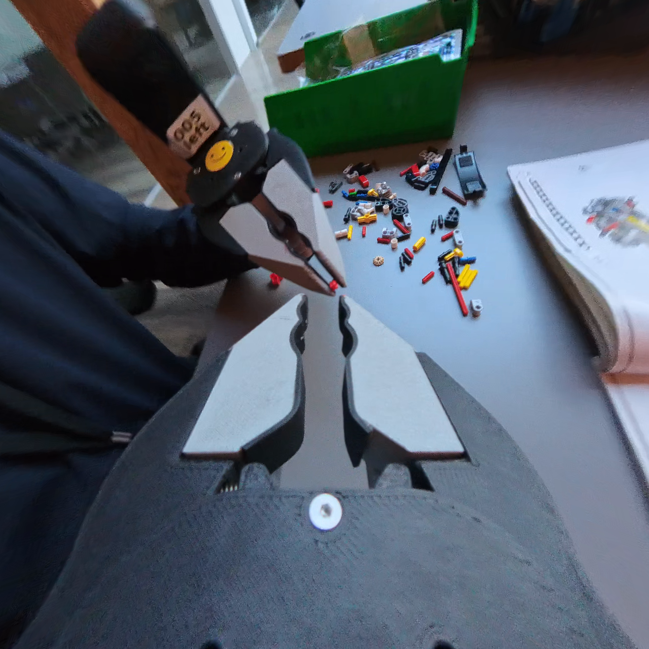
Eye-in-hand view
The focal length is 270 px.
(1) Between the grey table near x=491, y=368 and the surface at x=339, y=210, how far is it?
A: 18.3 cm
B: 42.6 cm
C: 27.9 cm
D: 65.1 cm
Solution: C
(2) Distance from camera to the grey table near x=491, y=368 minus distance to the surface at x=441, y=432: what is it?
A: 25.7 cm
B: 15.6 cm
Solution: B
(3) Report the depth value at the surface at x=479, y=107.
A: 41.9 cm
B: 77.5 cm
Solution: A
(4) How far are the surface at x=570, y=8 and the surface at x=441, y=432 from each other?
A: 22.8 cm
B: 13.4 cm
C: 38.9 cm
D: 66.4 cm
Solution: D
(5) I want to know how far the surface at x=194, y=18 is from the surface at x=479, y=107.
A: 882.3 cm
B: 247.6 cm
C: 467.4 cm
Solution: C
